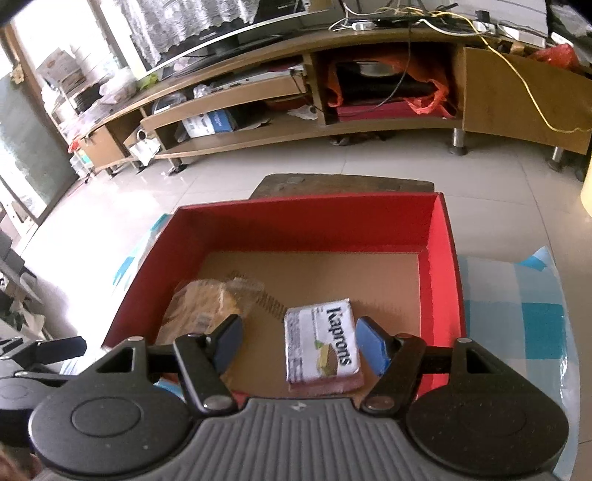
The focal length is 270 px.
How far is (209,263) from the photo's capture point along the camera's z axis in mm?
324

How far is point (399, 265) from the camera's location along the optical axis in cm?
25.8

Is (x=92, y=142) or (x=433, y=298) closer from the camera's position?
(x=433, y=298)

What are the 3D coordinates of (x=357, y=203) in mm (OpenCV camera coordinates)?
(54, -48, 242)

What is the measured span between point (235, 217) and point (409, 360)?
0.247 meters

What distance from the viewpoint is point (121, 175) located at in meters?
1.409

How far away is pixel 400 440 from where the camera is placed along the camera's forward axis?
0.043 m

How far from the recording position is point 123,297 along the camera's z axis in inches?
8.86

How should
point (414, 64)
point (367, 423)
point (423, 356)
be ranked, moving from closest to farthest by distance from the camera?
point (367, 423) → point (423, 356) → point (414, 64)

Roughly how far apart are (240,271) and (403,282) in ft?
0.569

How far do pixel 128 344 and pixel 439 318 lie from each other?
202 mm

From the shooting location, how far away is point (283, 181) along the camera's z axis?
429 millimetres

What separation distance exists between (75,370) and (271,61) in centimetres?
86.6

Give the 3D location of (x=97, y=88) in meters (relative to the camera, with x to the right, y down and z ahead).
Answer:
(-1.186, -0.998, 1.071)

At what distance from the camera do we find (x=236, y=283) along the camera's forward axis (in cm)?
25.6

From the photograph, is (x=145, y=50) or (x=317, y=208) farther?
(x=145, y=50)

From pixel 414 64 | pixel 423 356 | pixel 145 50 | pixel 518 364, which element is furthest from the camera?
pixel 145 50

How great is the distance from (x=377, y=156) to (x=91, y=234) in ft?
4.377

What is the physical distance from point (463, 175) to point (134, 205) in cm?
129.0

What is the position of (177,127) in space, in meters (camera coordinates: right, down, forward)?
(-0.509, -0.552, 0.999)

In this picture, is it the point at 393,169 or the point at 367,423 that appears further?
the point at 393,169

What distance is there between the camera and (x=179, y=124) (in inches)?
39.10

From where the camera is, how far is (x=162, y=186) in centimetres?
109.0
